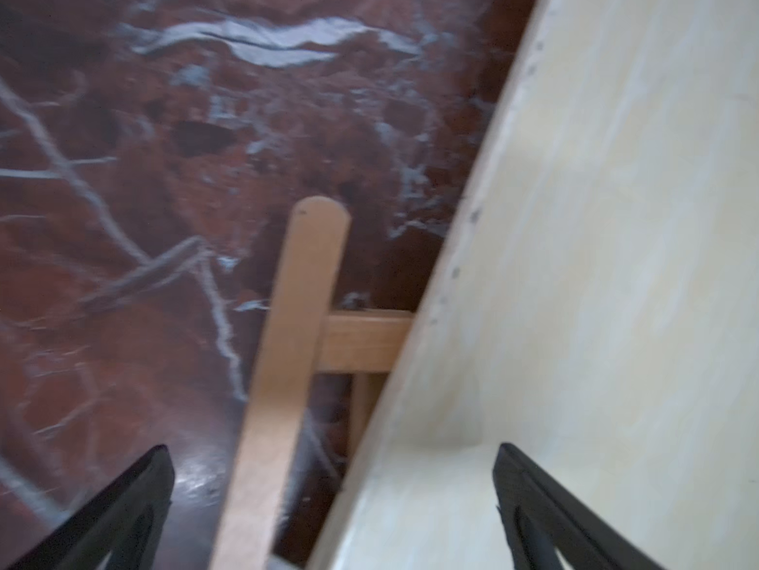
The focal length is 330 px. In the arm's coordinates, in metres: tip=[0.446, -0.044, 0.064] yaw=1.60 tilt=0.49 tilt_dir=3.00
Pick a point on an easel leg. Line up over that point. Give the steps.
Easel leg: at (287, 364)
Going straight down, the gripper lands at: (323, 398)
Error right in the picture ≈ -0.014 m
Error up in the picture ≈ 0.023 m
Picture right, in the arm's axes = (cos(yaw), sin(yaw)) = (cos(1.60), sin(1.60)) = (-0.029, 1.000)
Picture up, in the arm's axes = (-sin(yaw), cos(yaw)) = (-1.000, -0.029)
Move = error right × picture right + error up × picture up = -0.014 × (-0.029, 1.000) + 0.023 × (-1.000, -0.029) = (-0.023, -0.015) m
Goal = tip + move = (0.446, -0.044) + (-0.023, -0.015) = (0.423, -0.059) m
Length of the move = √((-0.023)² + (-0.015)²) = 0.027 m
Already lined up (within 0.02 m)? 0.027 ≥ 0.02, so no
